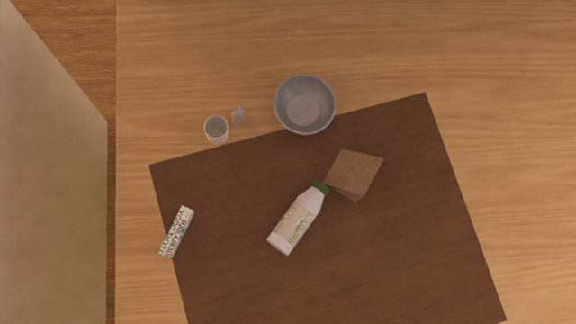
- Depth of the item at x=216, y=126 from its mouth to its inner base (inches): 1.6
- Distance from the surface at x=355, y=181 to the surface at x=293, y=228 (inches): 4.9
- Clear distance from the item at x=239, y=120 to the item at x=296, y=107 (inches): 1.9
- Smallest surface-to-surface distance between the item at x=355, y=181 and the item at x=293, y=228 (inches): 0.3
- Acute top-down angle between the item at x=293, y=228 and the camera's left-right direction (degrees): 54
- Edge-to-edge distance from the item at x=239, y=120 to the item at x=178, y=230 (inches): 6.3
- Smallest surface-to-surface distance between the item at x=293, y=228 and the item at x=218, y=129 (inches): 6.1
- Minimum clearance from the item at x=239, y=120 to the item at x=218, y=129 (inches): 0.5
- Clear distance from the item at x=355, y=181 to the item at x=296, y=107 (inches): 2.0
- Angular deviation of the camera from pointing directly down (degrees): 14
